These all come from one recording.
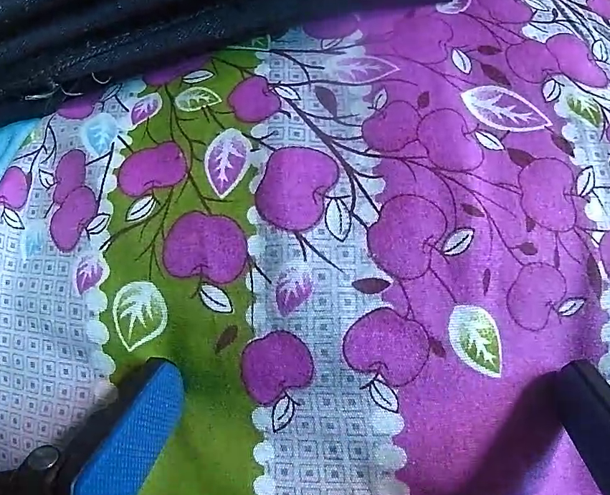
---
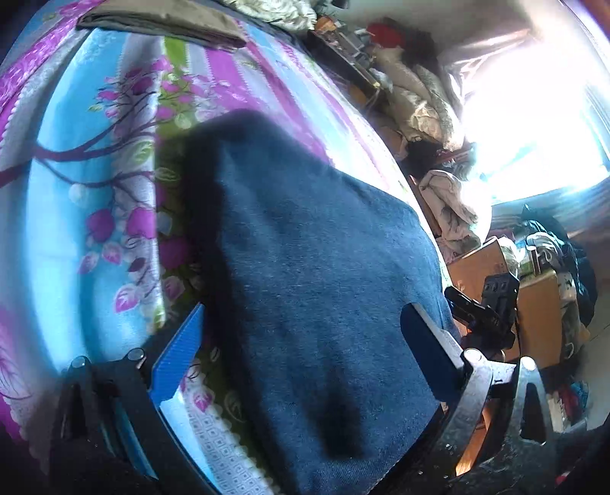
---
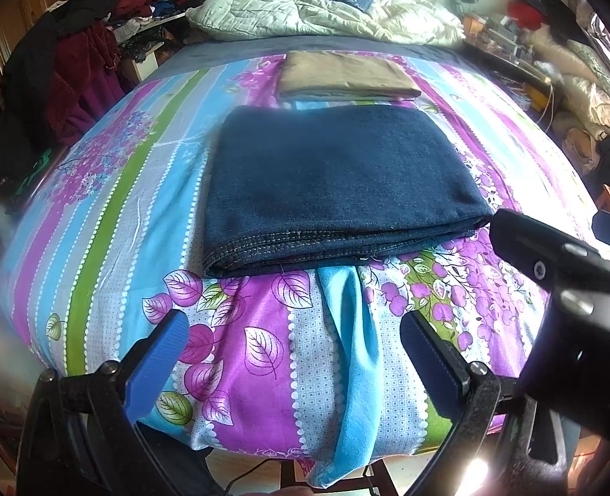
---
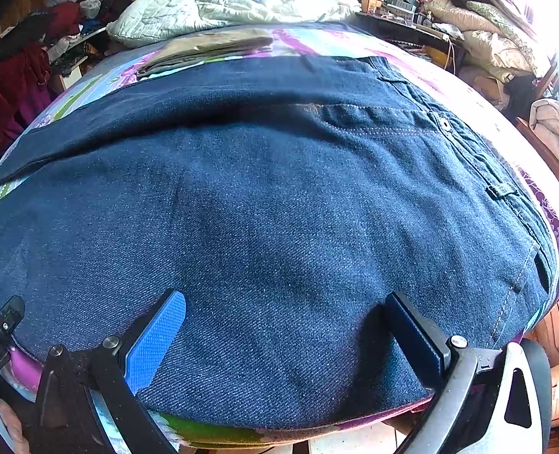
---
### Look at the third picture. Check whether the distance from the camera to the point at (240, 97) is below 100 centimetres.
yes

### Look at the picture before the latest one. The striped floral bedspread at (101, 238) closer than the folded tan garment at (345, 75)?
yes

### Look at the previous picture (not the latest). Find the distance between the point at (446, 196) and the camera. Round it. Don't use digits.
twenty-five centimetres

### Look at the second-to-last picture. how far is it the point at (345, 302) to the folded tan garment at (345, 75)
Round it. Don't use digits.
forty-nine centimetres

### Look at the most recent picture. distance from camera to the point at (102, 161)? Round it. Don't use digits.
eighteen centimetres

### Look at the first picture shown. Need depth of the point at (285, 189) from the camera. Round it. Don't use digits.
twelve centimetres

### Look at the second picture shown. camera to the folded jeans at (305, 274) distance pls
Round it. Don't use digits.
fourteen centimetres

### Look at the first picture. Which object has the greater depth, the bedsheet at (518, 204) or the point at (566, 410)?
the bedsheet at (518, 204)

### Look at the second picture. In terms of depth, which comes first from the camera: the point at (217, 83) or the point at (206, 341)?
the point at (206, 341)

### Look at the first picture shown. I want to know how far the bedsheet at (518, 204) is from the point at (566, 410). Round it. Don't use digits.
six centimetres

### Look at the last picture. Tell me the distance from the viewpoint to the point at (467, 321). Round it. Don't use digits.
ten centimetres

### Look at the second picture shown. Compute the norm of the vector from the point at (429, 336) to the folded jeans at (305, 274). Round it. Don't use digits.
eight centimetres

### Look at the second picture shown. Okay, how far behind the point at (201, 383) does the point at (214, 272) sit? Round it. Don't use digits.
three centimetres

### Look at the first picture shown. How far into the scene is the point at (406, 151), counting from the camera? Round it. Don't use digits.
twelve centimetres

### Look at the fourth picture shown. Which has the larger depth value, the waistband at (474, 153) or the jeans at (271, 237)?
the waistband

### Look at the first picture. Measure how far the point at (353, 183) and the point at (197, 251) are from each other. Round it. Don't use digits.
five centimetres

